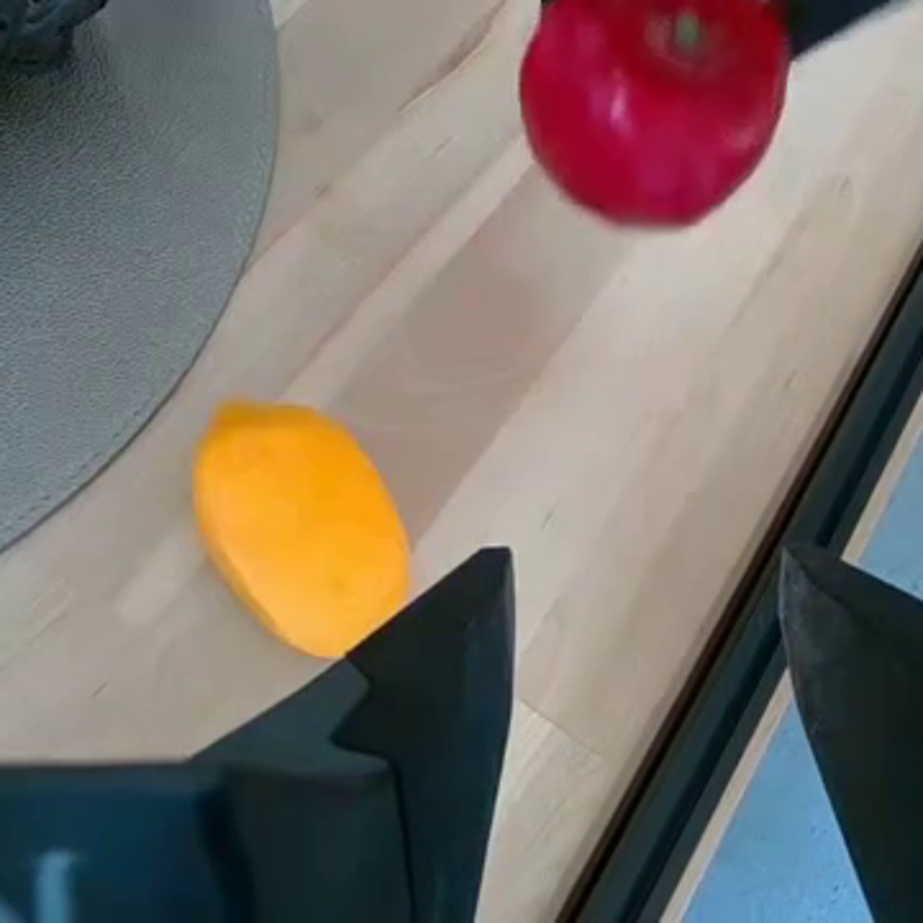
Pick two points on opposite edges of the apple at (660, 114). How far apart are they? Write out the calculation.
True size ≈ 6.4 cm
Edge pixels: (524, 114), (780, 114)
Apparent size = 780 − 524 = 256 px
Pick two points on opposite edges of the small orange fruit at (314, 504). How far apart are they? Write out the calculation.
True size ≈ 4.8 cm
Edge pixels: (224, 576), (371, 460)
Apparent size = √((371 − 224)² + (576 − 460)²) = 187 px
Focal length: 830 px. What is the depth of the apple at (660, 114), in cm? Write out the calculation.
Distance = focal length × true size ÷ apparent size = 830 × 6.4 ÷ 256 = 20.8 cm
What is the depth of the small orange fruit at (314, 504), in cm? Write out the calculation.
Distance = focal length × true size ÷ apparent size = 830 × 4.8 ÷ 187 = 21.3 cm
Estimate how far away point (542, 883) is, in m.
0.254
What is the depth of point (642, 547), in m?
0.287
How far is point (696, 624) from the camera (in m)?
0.287
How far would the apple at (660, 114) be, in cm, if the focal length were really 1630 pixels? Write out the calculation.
Distance = focal length × true size ÷ apparent size = 1630 × 6.4 ÷ 256 = 40.8 cm
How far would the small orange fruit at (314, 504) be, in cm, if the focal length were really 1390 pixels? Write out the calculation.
Distance = focal length × true size ÷ apparent size = 1390 × 4.8 ÷ 187 = 35.7 cm
